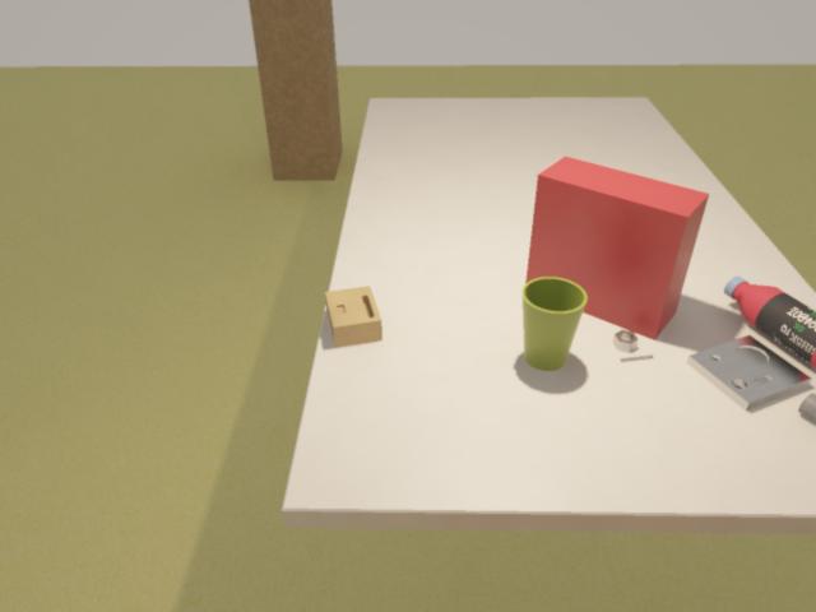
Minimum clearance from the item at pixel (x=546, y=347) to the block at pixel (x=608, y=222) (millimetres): 78 mm
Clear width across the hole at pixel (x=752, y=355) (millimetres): 37 mm
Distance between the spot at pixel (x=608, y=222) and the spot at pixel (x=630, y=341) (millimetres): 150 mm
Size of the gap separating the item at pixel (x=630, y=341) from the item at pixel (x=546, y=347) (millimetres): 66 mm
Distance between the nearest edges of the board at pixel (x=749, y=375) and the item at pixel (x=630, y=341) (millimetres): 60 mm
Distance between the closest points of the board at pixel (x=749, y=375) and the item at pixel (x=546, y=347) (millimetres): 143 mm
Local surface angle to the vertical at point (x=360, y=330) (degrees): 1 deg
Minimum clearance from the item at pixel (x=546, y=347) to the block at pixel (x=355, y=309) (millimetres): 174 mm
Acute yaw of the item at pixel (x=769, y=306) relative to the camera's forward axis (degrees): 24 deg
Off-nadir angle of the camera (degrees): 55 deg
